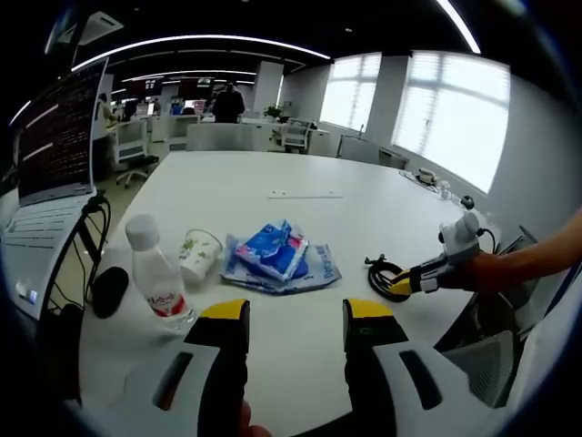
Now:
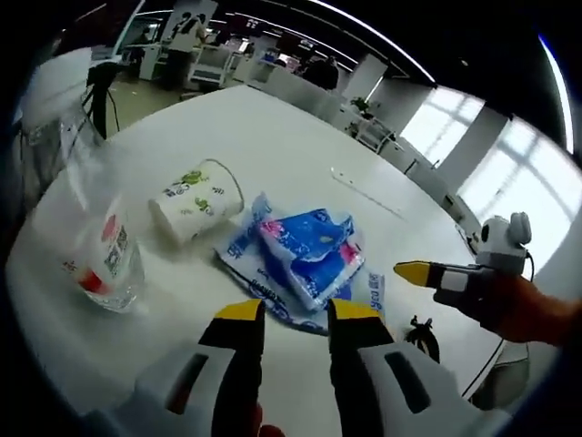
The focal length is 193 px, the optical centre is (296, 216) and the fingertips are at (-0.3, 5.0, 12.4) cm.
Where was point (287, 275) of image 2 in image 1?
[262, 269]
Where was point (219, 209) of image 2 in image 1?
[211, 253]
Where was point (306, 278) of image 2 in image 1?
[274, 265]
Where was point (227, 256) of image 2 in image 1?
[227, 275]
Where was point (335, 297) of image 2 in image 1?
[296, 269]
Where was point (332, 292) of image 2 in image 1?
[294, 267]
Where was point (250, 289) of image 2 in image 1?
[247, 285]
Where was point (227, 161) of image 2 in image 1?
[199, 224]
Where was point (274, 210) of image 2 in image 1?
[239, 240]
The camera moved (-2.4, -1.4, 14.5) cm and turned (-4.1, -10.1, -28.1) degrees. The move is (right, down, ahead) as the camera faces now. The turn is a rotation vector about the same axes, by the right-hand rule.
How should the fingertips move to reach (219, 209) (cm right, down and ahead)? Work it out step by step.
Same point in image 1: (211, 253)
Lens distortion: too large to triangulate
Depth ≈ 16.7 cm
Right of the camera ≈ -7.1 cm
Down from the camera ≈ -0.7 cm
From the fingertips = (right, down, depth) - fingertips = (-7.1, -0.7, 16.7) - (-0.3, 5.0, 12.4) = (-6.8, -5.7, 4.3) cm
Between the fingers? no
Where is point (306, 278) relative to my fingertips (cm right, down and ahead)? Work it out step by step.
Same point in image 1: (274, 265)
Lens distortion: small
Without the rotation = (274, 265) rotated by (4.1, 10.1, 28.1) degrees = (290, 243)
Parallax in y = 243 - 278 = -35 px
Pixels from centre = 243 - 216 = 27 px
Depth = (focal length · move down - pixels from centre · move ahead) / parallax = (193 · (-1.4) - 27 · 14.5) / (-35) = (-270.2 - 391.5) / (-35) = -661.7 / (-35) = 18.9 cm
Right of the camera ≈ 1.1 cm
Down from the camera ≈ 6.2 cm
From the fingertips = (right, down, depth) - fingertips = (1.1, 6.2, 18.9) - (-0.3, 5.0, 12.4) = (1.4, 1.2, 6.5) cm
Between the fingers? no
